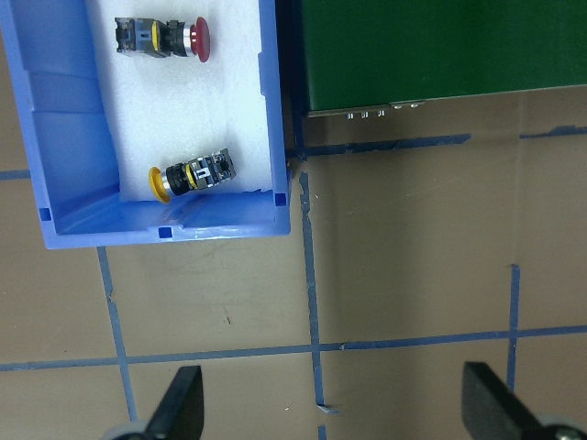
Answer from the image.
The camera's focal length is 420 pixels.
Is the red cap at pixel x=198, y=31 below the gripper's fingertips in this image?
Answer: no
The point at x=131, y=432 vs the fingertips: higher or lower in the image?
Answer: lower
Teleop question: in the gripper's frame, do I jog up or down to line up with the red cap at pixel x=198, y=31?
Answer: up
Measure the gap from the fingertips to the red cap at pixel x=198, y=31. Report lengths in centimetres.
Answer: 33.5 centimetres
